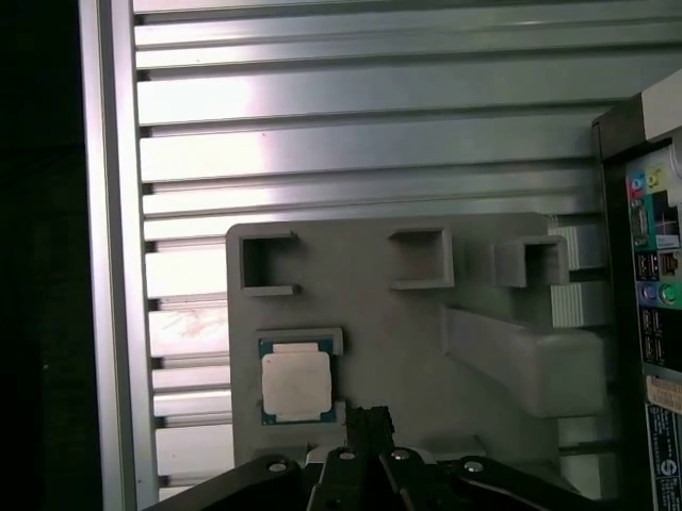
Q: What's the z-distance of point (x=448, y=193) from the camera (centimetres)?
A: Around 29.2 centimetres.
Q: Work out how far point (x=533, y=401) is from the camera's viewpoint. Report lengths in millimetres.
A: Estimated at 144 millimetres.
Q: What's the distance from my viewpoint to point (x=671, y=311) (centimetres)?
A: 24.7 centimetres or so.
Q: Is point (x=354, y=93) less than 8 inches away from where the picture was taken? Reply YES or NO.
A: NO
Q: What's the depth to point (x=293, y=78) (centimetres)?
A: Maybe 29.2 centimetres.
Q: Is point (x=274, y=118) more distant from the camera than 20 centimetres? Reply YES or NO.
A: YES
